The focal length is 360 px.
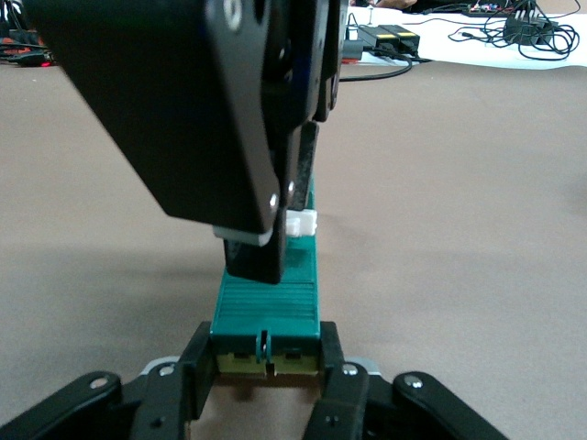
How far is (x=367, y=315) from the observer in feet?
0.59

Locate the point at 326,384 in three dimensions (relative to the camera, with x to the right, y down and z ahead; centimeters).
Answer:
(1.0, 5.4, 11.8)

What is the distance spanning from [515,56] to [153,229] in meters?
0.67

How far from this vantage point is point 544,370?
15.5 cm

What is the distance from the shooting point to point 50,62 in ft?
1.85

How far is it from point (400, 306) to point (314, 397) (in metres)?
0.07

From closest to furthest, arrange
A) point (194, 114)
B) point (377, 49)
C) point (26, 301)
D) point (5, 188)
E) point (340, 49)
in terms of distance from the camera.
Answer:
point (194, 114), point (340, 49), point (26, 301), point (5, 188), point (377, 49)

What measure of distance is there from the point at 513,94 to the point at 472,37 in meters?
0.40

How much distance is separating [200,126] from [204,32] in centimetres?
1.9

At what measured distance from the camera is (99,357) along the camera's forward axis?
0.16 metres

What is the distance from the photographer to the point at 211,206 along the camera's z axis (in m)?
0.09

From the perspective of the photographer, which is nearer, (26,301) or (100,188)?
(26,301)

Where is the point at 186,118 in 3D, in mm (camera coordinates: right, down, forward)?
(-22, -21, 71)

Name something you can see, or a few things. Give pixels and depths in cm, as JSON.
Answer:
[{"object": "load switch", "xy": [268, 308], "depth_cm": 14.6}]

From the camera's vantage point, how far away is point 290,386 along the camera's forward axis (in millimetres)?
150

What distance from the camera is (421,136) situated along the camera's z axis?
35.0cm

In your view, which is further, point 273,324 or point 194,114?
point 273,324

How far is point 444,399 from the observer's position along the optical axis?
0.10 meters
